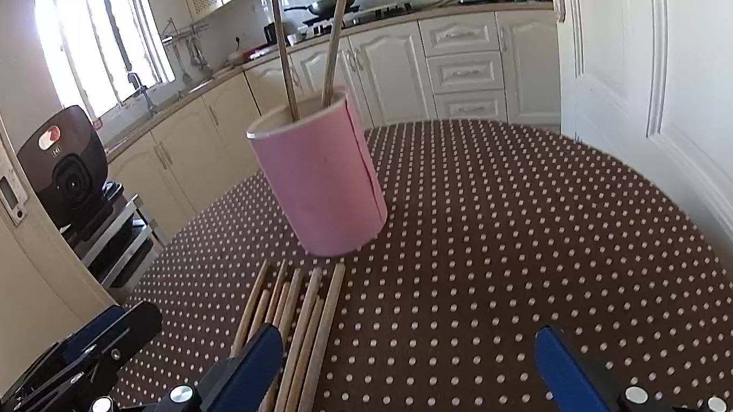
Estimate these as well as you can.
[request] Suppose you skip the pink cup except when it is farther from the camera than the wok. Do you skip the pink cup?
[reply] yes
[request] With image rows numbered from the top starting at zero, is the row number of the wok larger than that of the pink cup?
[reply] no
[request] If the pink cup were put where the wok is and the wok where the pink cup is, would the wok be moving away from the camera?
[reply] no
